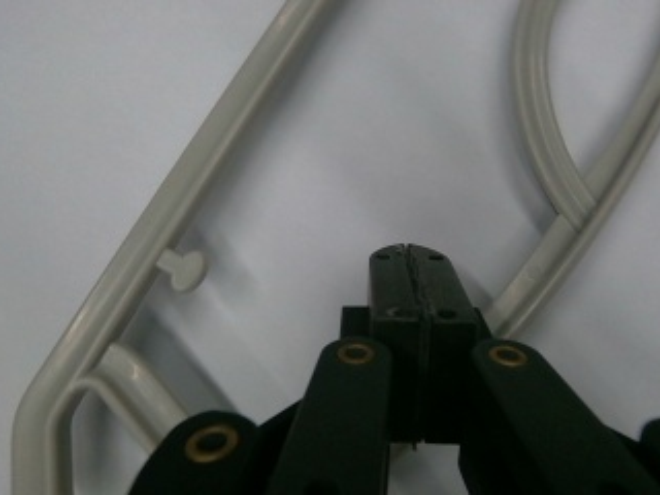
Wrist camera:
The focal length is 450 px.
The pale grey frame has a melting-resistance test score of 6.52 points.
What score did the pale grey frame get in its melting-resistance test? 6.52 points
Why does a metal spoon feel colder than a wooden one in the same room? Metal conducts heat away from your skin faster than wood does.
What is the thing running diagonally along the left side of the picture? It is a smooth, pale grey bar that looks like part of a plastic frame.
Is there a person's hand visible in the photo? No, there is no hand visible in the photo.
The straight bar located at 192,194 from point 642,153, distance (centimetres)? Leave out the unit. 11.9
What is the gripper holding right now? Nothing; its jaws are closed and empty.
